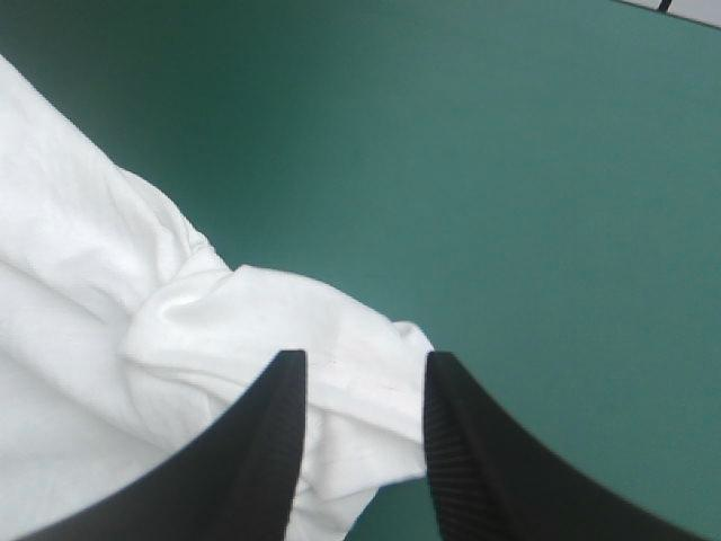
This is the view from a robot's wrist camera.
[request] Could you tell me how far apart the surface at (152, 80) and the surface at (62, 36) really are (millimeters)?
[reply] about 58 mm
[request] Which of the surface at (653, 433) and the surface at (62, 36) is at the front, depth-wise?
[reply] the surface at (653, 433)
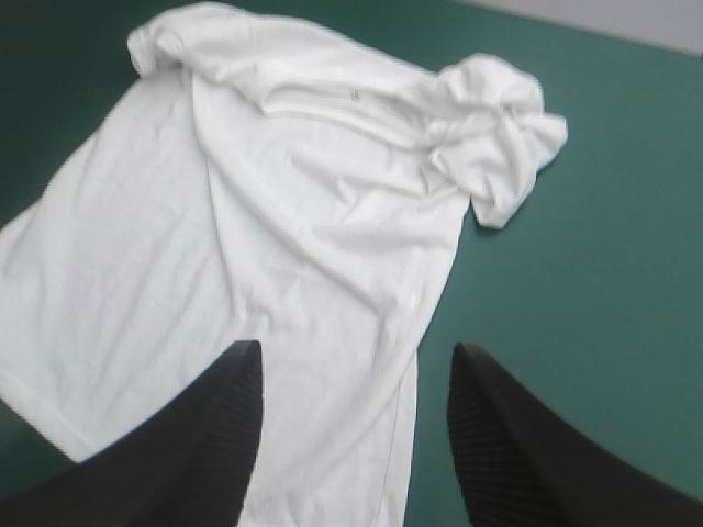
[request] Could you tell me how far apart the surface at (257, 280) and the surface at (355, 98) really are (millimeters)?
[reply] about 215 mm
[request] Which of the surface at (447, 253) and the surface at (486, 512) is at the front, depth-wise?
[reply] the surface at (486, 512)
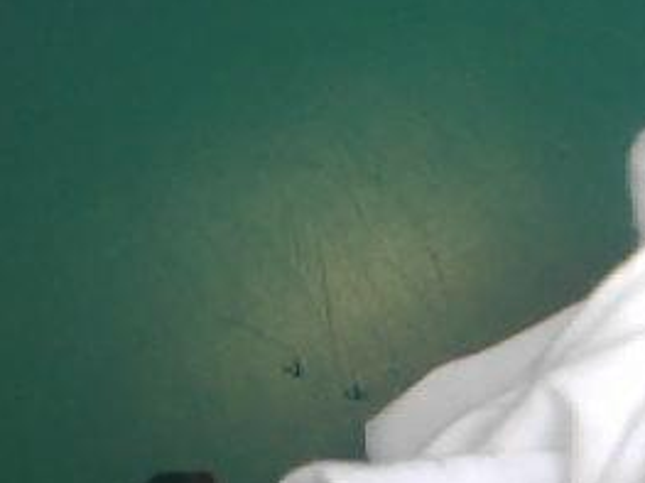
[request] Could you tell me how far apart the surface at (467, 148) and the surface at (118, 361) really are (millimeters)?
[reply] about 79 mm
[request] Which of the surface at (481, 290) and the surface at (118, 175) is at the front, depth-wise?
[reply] the surface at (481, 290)
